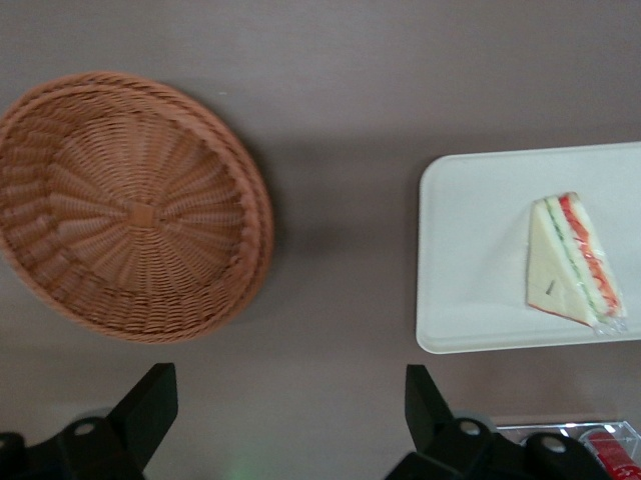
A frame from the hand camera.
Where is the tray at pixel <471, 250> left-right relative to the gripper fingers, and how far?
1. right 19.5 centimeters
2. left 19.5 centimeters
1
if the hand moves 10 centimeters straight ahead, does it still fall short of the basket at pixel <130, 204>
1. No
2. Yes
2
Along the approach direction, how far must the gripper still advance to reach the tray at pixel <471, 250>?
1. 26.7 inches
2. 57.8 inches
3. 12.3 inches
3
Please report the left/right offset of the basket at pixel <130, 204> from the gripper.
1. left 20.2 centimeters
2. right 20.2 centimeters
1
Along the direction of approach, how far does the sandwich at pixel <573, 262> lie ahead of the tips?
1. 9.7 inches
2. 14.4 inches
1
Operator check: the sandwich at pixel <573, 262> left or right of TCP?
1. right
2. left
1
